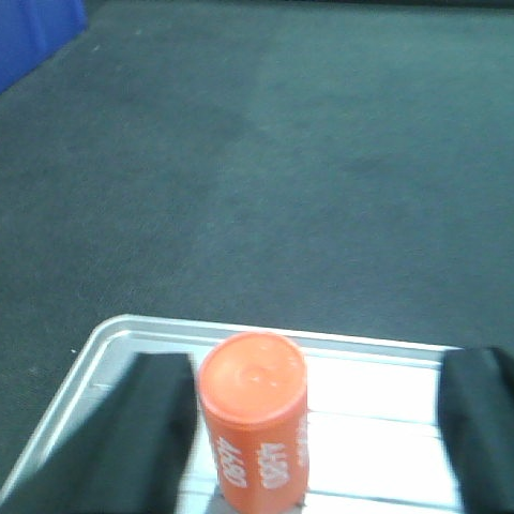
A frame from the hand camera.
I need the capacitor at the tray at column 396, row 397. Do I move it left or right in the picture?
Right.
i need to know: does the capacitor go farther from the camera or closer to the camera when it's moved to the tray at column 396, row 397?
Farther.
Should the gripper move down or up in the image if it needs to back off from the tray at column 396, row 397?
Up.
